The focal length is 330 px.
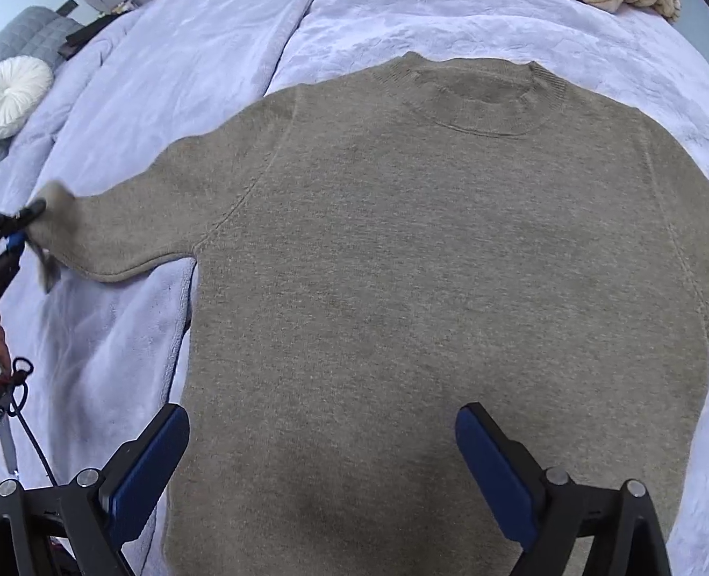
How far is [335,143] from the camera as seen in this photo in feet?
0.822

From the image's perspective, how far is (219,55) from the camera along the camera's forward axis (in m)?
0.344

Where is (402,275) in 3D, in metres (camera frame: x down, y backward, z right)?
(-0.009, -0.216, 0.032)

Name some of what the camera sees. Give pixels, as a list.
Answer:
- round white cushion [9,96]

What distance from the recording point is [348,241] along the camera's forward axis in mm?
230

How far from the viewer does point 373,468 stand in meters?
0.181

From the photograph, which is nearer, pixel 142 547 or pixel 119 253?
pixel 142 547

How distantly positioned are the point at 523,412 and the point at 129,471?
0.198 m

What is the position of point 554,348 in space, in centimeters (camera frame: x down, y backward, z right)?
(3.5, -17.8, 12.7)

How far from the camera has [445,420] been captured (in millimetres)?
181

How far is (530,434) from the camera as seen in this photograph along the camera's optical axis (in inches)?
6.50

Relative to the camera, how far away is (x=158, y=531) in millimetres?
194

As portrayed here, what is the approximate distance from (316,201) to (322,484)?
0.200 m

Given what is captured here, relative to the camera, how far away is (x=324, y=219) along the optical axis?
0.237 m

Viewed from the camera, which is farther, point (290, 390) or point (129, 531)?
point (290, 390)

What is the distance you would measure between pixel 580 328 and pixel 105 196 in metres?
0.497

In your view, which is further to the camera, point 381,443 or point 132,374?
point 132,374

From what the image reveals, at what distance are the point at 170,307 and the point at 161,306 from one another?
11mm
